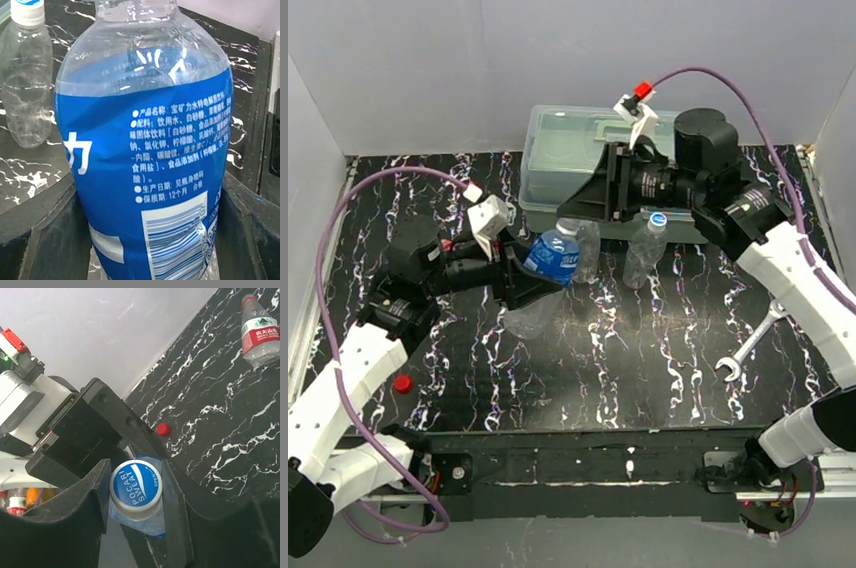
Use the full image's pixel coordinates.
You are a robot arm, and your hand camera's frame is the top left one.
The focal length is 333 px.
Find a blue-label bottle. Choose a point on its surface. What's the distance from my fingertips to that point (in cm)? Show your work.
Where the fingertips would meet: pixel (152, 169), depth ≈ 14.9 cm
Blue-label bottle: pixel (146, 142), depth ≈ 9.0 cm
Forward = object depth - fingertip depth = 9.0 - 14.9 = -5.9 cm
Right of the fingertips ≈ -0.1 cm
Down from the fingertips ≈ -1.4 cm
Total distance = sqrt(forward^2 + right^2 + down^2) = sqrt((-5.9)^2 + (-0.1)^2 + (-1.4)^2) = 6.1 cm
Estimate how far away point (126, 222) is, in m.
0.099
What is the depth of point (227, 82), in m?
0.100
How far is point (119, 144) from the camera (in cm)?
9.1
